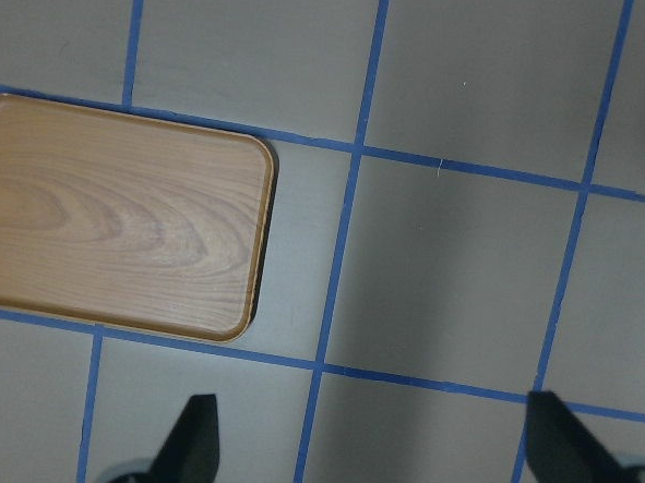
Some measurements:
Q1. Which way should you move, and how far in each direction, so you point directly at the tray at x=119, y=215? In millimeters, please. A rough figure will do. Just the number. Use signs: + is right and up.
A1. [-233, +26]

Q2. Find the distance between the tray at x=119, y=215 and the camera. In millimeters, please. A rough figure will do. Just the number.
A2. 530

